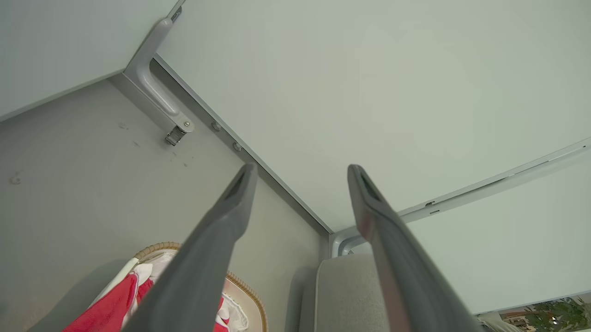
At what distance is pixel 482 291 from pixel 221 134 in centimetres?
148.5

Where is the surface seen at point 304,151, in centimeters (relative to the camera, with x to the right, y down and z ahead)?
(3.0, -2.1, 75.3)

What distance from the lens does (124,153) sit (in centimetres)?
51.4

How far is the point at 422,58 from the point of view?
54.0cm

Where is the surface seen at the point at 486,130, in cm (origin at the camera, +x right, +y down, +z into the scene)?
(54.9, -7.8, 62.5)

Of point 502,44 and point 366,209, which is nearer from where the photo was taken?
point 366,209

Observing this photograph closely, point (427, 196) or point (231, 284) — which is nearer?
point (231, 284)

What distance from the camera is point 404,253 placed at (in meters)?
0.065

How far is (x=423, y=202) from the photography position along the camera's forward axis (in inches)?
32.30

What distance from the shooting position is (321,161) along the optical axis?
76.7 centimetres

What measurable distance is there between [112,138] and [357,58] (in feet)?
2.032

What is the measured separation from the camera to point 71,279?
1.145 feet

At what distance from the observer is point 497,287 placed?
3.488 feet

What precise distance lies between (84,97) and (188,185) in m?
0.310

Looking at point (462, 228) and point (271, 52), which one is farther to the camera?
point (462, 228)

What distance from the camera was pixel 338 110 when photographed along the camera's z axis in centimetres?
65.3

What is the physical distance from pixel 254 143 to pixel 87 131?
428 mm
